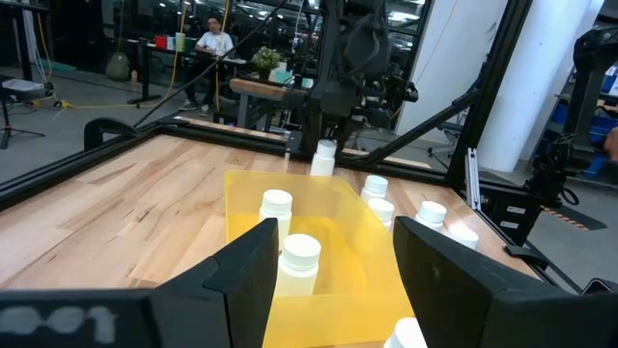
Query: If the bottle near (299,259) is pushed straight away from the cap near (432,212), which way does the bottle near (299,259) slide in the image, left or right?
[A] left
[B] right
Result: [A] left
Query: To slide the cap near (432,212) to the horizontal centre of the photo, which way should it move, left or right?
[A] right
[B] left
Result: [B] left
